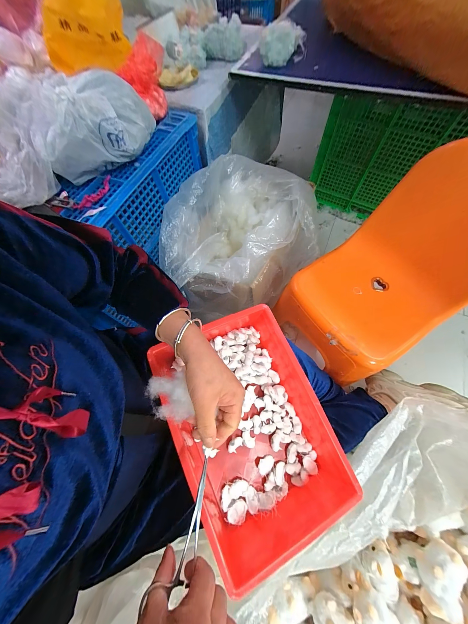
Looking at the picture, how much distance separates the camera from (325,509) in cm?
33.9

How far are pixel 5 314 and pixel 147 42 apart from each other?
71.2 cm

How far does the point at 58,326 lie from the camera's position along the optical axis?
235mm

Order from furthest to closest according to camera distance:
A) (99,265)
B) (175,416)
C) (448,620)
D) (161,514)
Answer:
(448,620), (161,514), (99,265), (175,416)

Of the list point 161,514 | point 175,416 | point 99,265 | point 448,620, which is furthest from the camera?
point 448,620

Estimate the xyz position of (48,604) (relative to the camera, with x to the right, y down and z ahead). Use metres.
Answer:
(-0.237, 0.373, 0.260)

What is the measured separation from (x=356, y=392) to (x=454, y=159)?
1.942ft

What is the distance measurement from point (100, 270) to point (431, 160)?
668 millimetres

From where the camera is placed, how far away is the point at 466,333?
806mm

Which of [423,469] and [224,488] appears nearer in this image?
[224,488]

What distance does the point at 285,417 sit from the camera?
427 mm

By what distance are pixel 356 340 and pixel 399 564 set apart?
488 millimetres

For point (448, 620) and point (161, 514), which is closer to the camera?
point (161, 514)

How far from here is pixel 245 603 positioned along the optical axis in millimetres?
365

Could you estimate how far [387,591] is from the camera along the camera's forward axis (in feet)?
1.450

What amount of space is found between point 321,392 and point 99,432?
1.657 feet

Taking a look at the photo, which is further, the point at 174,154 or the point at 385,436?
the point at 174,154

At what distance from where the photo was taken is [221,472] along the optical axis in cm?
38.5

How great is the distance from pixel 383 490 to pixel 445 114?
1108 millimetres

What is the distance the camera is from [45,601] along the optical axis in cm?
25.9

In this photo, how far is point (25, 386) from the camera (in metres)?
0.187

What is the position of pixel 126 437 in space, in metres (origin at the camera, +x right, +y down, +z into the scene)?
(-0.162, 0.189, 0.306)

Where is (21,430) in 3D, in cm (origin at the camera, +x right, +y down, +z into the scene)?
(-19.3, 10.7, 18.5)
